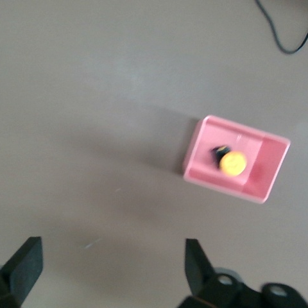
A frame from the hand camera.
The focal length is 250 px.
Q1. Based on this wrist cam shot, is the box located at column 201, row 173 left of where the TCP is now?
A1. no

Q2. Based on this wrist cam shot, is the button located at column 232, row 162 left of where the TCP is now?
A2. no

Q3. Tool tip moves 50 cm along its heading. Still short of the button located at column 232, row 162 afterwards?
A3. no

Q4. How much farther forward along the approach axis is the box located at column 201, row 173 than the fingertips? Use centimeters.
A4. 30.0 cm

